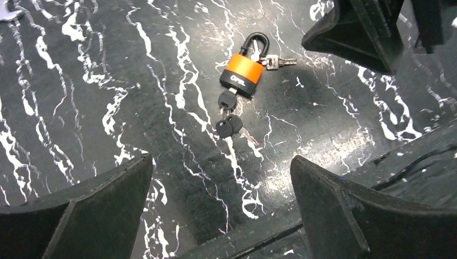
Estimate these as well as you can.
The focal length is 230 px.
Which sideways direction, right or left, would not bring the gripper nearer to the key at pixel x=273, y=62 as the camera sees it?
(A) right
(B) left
B

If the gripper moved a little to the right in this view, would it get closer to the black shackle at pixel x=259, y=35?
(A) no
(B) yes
B

